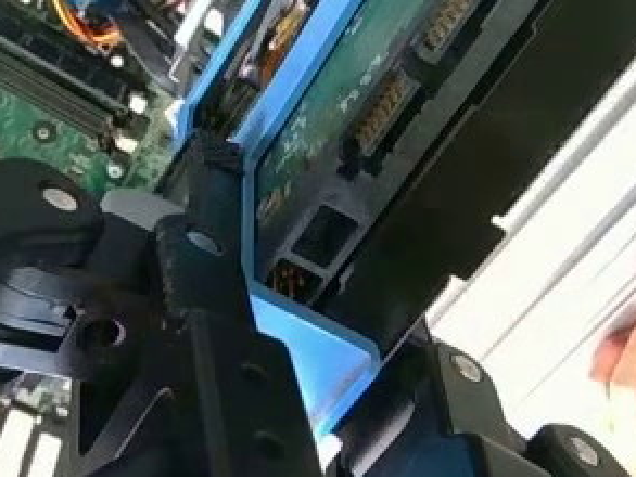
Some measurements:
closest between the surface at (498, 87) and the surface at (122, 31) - the surface at (498, 87)
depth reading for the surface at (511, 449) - 11.2 centimetres
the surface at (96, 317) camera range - 10.6 centimetres
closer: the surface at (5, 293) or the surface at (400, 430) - the surface at (5, 293)
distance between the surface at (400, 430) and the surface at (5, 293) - 6.0 centimetres
